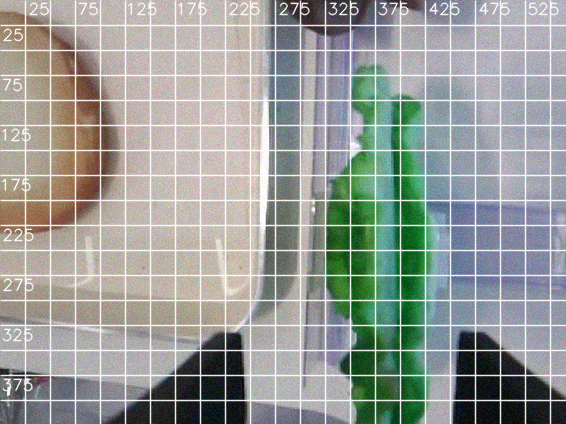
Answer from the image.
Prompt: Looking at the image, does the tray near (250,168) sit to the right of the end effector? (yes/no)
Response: no

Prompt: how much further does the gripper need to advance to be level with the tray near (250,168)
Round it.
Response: 0.14m

